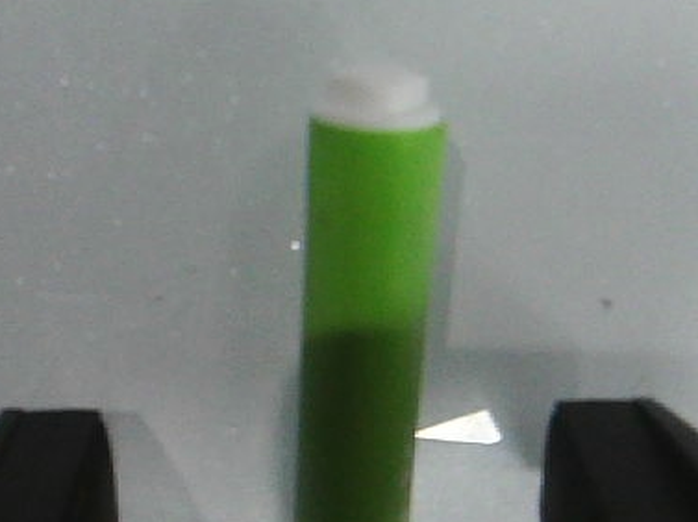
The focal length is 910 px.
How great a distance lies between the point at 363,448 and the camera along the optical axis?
4.46 inches

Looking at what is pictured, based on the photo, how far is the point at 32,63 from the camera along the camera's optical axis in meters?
0.108

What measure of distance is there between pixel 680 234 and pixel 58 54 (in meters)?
0.080

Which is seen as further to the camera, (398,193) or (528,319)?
(528,319)

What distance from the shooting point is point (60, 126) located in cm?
11.0

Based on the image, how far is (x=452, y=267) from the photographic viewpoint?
0.387 feet

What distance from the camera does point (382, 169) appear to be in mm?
99

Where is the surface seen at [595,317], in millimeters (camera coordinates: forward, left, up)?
(121, -32, -7)

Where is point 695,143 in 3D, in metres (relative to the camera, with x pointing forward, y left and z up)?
(0.114, -0.042, 0.015)

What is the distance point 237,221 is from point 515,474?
5.2 cm

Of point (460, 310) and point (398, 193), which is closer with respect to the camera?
point (398, 193)

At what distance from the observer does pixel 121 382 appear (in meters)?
0.121

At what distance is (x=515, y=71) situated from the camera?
0.362 feet

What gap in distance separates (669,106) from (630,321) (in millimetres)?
28

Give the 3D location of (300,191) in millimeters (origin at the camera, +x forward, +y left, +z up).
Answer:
(114, 6, 9)

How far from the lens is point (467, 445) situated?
126 mm

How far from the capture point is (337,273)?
4.12 inches

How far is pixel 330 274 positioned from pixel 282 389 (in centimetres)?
2.4

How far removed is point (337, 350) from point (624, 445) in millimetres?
34
